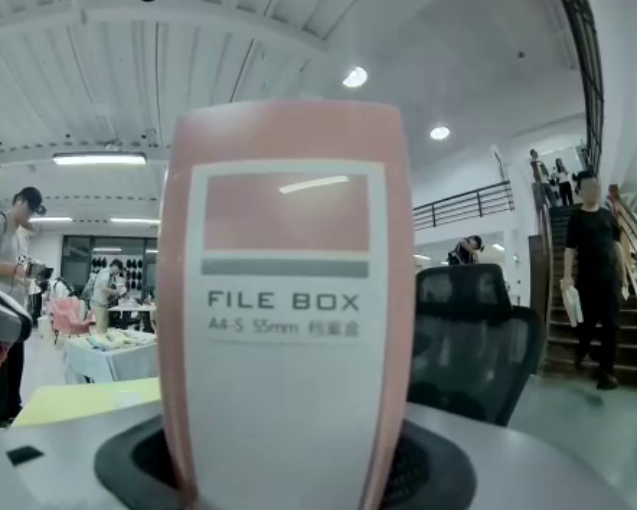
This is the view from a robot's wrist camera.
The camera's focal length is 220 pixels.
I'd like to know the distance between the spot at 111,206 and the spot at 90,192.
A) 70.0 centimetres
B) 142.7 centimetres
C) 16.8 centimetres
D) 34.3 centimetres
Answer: A
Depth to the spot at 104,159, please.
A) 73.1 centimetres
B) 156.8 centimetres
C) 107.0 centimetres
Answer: B
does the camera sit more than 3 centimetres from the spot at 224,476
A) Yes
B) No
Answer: A
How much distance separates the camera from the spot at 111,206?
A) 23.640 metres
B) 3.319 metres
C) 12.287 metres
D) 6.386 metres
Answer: B
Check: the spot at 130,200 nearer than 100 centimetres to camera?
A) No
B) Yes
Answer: A
